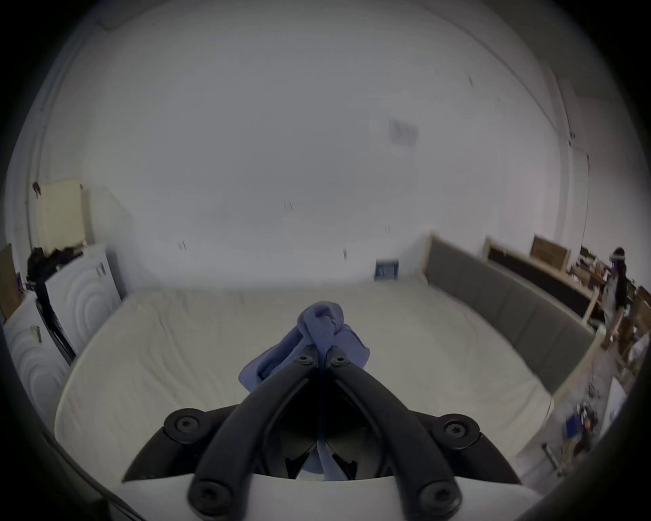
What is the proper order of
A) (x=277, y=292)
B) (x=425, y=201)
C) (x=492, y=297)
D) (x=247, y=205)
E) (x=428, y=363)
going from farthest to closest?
(x=425, y=201)
(x=277, y=292)
(x=247, y=205)
(x=492, y=297)
(x=428, y=363)

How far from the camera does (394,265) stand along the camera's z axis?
1260 millimetres

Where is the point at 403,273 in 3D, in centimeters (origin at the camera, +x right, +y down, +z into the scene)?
(55.2, 8.4, 130.3)

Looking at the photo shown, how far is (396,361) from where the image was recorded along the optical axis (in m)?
0.600

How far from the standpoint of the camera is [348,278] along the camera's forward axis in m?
1.216

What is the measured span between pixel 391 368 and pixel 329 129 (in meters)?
1.126

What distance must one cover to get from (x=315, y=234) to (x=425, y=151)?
35.44 inches

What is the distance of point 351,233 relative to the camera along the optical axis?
1114 millimetres

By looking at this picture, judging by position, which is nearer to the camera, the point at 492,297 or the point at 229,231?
the point at 492,297

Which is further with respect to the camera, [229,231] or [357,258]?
[357,258]

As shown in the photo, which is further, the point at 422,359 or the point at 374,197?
the point at 374,197

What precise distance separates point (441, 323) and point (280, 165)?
1.112m

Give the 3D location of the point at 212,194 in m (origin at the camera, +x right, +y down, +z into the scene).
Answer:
(-0.597, -0.355, 0.867)

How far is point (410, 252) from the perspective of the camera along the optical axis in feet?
4.115

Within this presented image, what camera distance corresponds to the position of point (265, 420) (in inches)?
1.84

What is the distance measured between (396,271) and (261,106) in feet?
4.281

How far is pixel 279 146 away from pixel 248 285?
0.799 metres

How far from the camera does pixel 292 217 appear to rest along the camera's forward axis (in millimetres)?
1010

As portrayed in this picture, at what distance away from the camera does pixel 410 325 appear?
77.9 cm

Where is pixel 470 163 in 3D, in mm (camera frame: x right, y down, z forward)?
(1123, -757, 1097)

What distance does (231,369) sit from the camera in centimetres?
52.0

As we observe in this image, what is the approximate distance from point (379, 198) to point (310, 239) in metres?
0.471

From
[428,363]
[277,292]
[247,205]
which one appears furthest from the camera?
[277,292]
